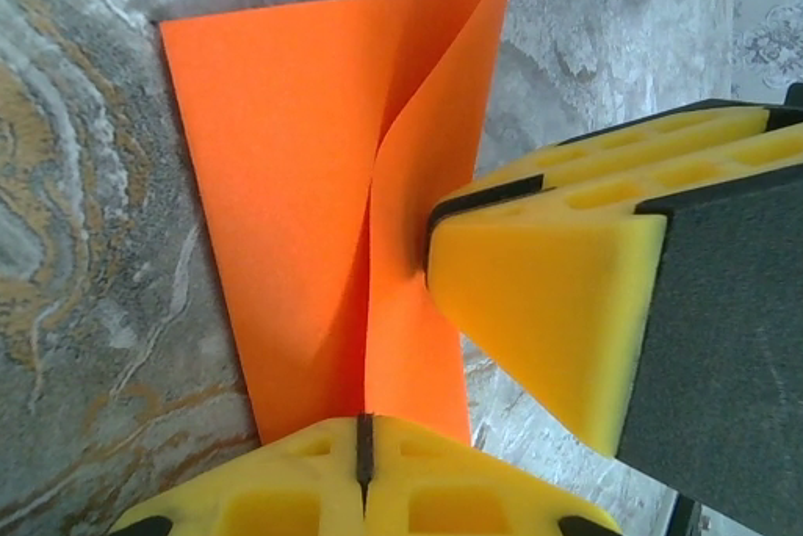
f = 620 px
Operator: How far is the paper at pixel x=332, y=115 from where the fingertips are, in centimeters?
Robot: 5.1
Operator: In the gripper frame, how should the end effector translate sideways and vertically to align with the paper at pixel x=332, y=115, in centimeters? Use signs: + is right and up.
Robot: -0.5, 4.7
